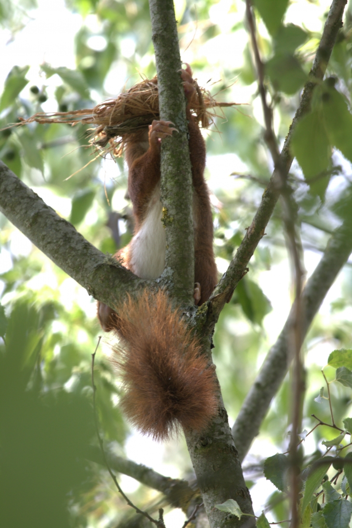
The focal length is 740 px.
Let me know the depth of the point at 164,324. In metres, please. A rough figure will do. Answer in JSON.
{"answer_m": 0.67}
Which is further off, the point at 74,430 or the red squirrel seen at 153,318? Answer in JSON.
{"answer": "red squirrel seen at 153,318"}
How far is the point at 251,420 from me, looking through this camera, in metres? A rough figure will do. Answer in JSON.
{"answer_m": 0.98}
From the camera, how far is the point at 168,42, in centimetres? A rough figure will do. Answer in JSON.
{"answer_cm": 78}
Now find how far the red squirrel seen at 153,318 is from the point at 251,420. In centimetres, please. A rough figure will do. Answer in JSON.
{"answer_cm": 36}
